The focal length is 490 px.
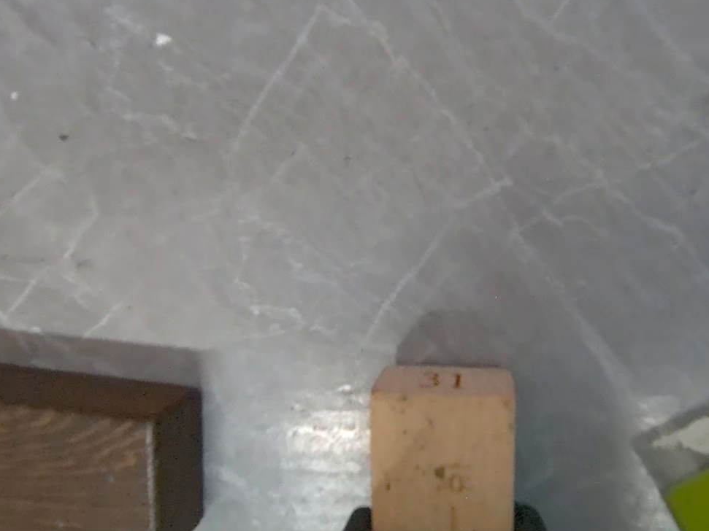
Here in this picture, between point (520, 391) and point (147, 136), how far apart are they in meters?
0.09

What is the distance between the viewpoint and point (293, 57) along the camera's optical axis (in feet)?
0.32

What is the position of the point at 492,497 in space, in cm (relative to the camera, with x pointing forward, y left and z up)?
(8.0, -2.4, -3.6)

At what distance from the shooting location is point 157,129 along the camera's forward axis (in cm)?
11.0

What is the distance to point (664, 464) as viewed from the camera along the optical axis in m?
0.09

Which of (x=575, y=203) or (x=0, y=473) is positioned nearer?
(x=575, y=203)

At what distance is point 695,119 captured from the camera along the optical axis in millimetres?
77

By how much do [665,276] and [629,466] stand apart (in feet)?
0.12

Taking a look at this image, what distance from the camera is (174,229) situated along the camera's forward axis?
11.2cm

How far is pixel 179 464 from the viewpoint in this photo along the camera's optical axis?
0.11m

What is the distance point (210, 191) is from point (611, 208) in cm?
7.9

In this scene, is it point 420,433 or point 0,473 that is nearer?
point 420,433

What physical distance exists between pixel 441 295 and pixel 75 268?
0.263ft

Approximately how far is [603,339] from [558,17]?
2.21 inches

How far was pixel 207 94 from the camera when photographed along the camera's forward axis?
105 mm

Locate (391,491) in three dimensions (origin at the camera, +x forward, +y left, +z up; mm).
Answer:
(85, -7, -36)

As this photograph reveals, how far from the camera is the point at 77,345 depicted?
0.12m

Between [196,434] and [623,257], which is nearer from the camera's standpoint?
[623,257]

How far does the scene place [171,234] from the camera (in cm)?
11.2

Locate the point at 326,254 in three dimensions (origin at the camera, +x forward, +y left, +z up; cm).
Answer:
(10.2, 0.5, 0.2)
